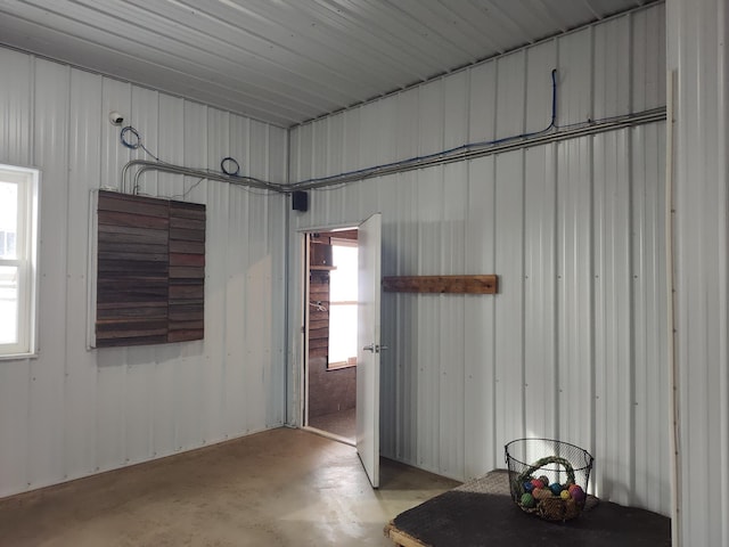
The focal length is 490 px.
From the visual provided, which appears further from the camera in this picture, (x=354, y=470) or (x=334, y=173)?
(x=334, y=173)

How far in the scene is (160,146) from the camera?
4.03 meters

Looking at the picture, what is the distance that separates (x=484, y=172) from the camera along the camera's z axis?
11.3ft

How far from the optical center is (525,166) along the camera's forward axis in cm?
323

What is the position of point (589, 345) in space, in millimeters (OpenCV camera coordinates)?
(1331, 428, 2922)

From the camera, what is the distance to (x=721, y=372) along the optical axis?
1.61 meters

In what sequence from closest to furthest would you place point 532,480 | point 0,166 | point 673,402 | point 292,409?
point 673,402 < point 532,480 < point 0,166 < point 292,409

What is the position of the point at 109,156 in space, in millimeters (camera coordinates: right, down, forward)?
(-1927, -884, 3738)

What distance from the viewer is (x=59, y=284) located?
137 inches

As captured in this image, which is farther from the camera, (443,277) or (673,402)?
(443,277)

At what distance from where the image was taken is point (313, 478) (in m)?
3.62

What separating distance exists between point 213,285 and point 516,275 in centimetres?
258

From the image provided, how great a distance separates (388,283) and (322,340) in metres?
1.80

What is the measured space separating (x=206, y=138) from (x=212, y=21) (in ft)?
4.86

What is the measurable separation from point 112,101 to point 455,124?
260 centimetres

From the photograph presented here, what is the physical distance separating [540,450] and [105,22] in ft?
12.4

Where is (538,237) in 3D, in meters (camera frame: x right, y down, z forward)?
(1.11, -0.23, 3.14)

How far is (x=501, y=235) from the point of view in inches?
131

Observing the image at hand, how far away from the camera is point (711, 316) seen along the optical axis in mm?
1643

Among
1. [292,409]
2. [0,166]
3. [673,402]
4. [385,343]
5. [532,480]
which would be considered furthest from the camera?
[292,409]

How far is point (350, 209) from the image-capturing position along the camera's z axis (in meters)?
4.41

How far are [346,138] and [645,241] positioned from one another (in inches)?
104

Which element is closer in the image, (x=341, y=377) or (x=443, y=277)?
(x=443, y=277)
